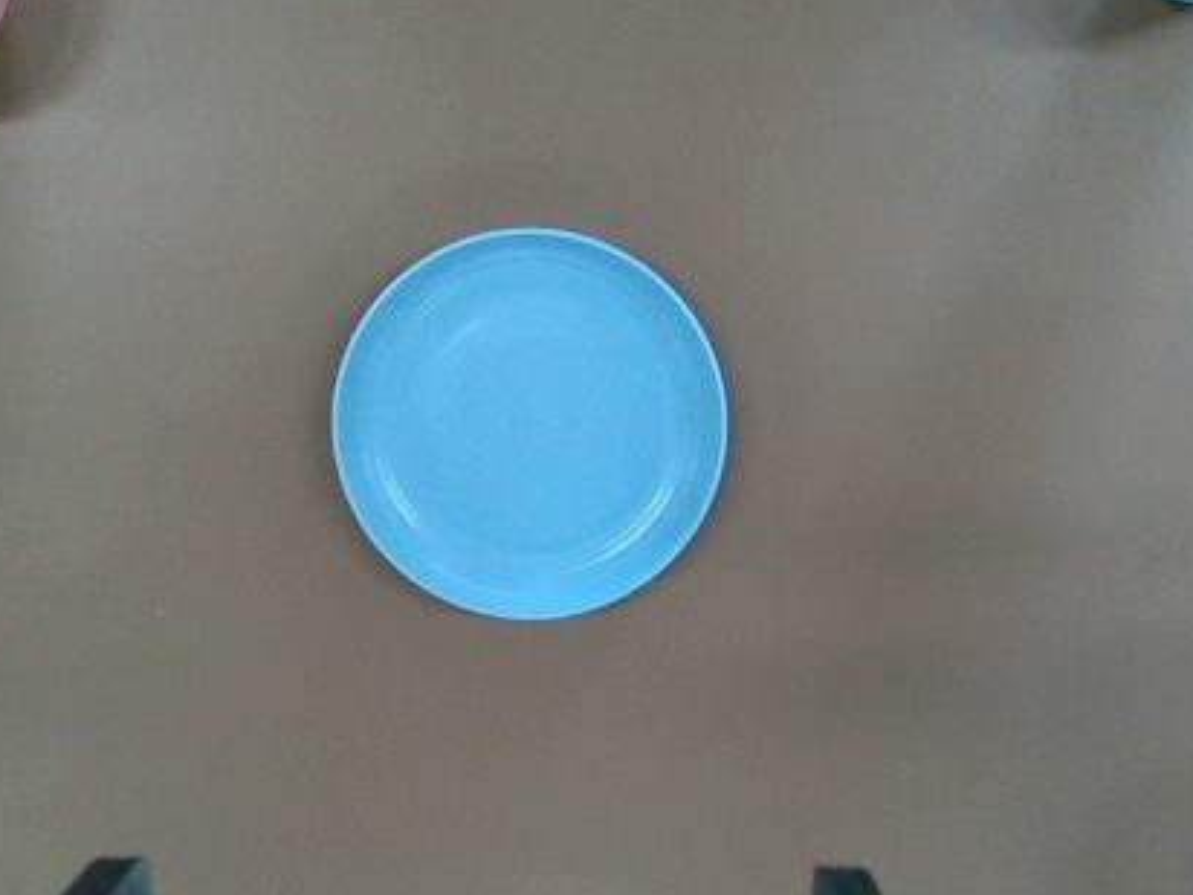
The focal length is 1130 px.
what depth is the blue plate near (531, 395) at 581 mm
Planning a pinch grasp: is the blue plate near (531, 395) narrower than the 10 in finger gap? Yes
